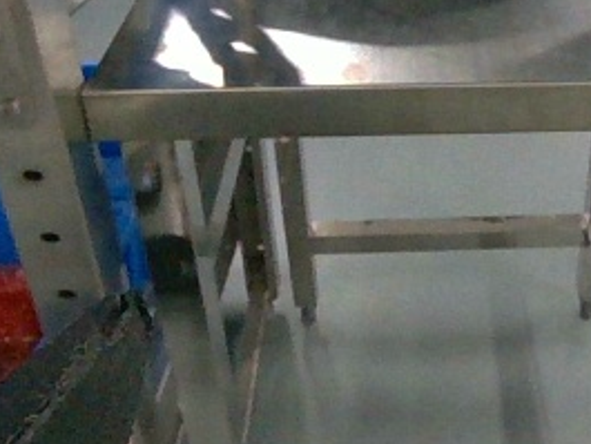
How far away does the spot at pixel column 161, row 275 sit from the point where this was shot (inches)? 26.8 in
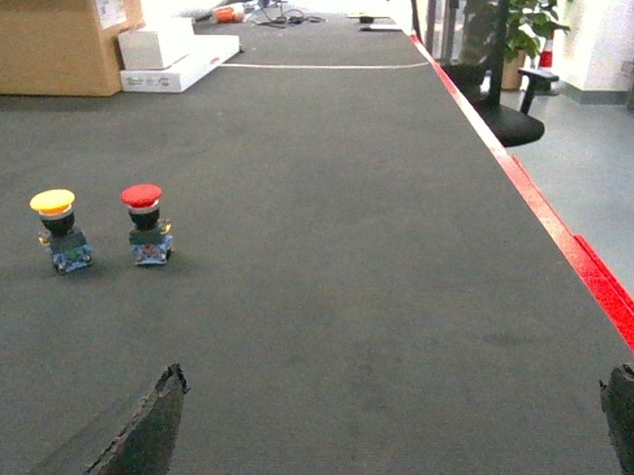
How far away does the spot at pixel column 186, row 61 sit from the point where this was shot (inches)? 50.7 in
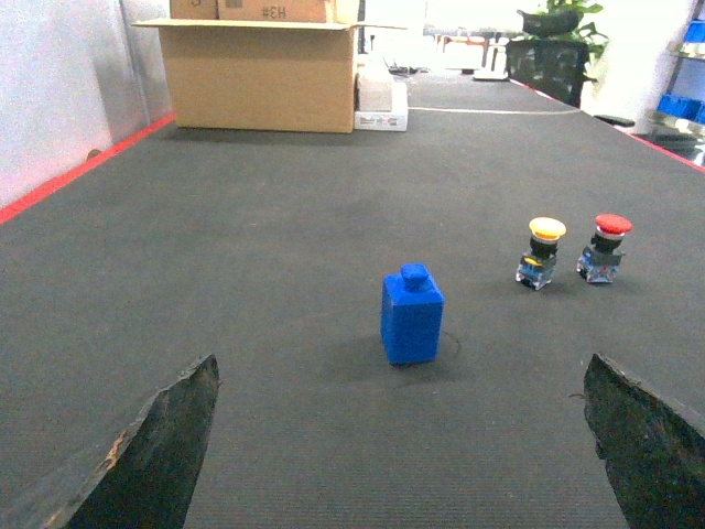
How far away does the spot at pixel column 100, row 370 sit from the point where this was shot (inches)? 15.8 in
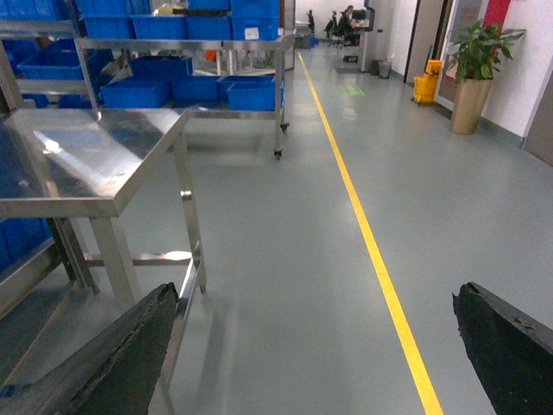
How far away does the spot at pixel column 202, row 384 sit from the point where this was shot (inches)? 44.6 in
